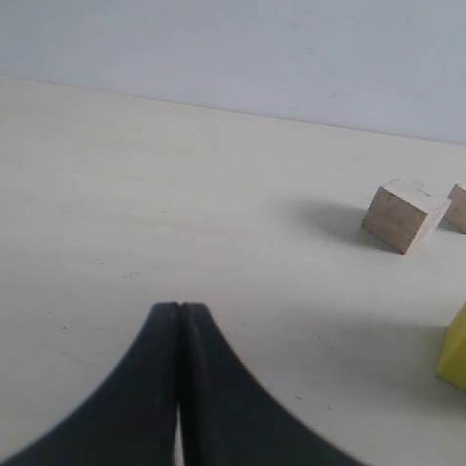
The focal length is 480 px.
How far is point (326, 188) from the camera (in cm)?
53.7
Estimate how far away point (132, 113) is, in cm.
62.1
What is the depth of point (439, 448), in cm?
29.9
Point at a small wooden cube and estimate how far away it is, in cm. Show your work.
Pixel: (404, 214)
Edges: (385, 242), (422, 184)
Size in the image = sqrt((422 - 385)^2 + (242 - 184)^2) = 69 px
Physical size: about 6.7 cm
Depth = focal length * physical size / size in the image = 480 * 6.7 / 69 = 46.6 cm
